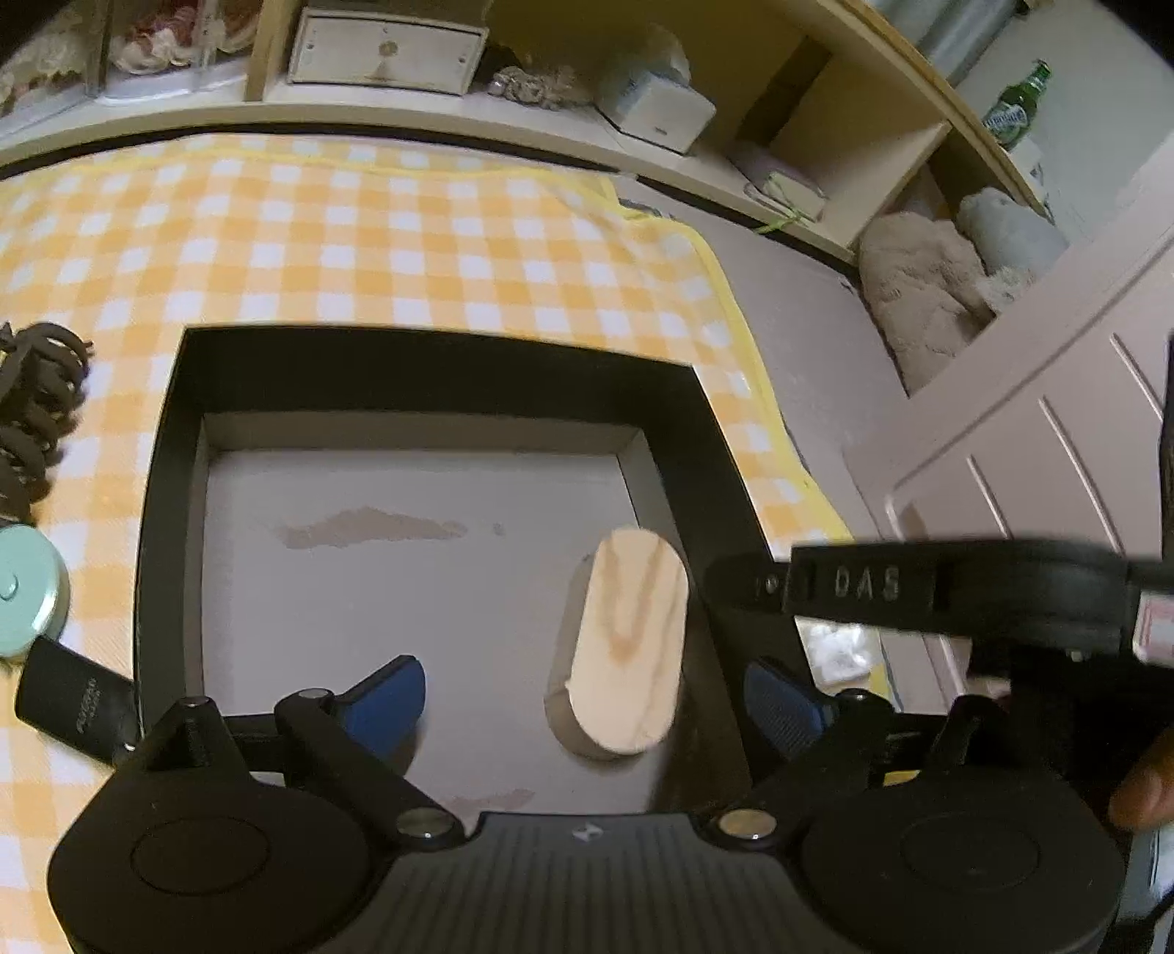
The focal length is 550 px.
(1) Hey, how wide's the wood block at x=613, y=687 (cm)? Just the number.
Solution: 4.8
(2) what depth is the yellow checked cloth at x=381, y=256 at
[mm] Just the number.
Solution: 259
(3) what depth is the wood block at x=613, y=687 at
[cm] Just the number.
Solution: 19.2
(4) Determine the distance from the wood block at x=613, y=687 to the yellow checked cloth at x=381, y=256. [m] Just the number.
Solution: 0.250
